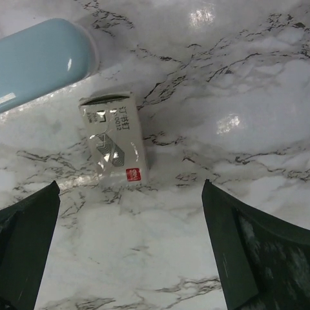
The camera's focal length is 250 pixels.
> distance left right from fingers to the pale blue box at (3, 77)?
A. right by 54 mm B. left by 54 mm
B
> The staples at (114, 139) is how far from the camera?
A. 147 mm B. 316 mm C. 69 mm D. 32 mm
A
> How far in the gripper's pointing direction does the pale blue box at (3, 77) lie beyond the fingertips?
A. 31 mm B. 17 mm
B
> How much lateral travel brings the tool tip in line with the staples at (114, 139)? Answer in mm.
left by 9 mm
